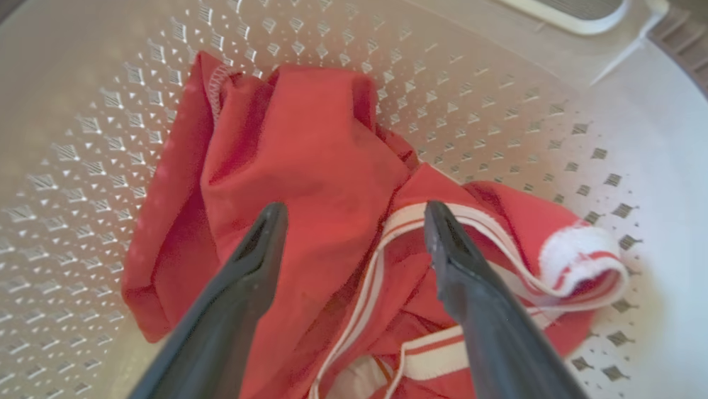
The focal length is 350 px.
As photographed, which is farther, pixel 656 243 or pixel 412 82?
pixel 412 82

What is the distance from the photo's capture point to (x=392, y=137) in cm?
19.8

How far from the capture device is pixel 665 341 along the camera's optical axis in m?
0.12

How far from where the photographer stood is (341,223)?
0.536ft

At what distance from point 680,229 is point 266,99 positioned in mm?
176

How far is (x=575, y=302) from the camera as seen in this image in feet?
0.45

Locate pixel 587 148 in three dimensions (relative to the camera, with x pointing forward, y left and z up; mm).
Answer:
(145, -101, 22)

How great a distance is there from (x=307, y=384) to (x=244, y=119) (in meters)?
0.13

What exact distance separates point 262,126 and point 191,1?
5.6cm

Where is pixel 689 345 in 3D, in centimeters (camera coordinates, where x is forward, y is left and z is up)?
(11.2, -11.1, -4.9)

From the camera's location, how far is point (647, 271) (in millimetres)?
130

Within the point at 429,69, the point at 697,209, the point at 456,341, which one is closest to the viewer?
the point at 697,209

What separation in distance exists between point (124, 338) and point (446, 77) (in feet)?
0.67

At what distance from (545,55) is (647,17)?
3.3cm

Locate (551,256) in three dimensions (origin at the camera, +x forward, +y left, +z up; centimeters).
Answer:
(14.2, -8.1, -2.4)

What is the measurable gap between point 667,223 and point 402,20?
0.13m

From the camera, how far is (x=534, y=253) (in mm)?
149

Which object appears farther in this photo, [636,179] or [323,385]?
[323,385]

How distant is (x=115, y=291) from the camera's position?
0.17 metres

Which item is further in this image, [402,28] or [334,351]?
[334,351]

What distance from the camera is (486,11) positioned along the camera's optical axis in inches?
4.82

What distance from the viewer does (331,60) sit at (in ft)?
0.54

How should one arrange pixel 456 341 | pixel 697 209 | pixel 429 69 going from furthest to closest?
pixel 456 341 > pixel 429 69 > pixel 697 209
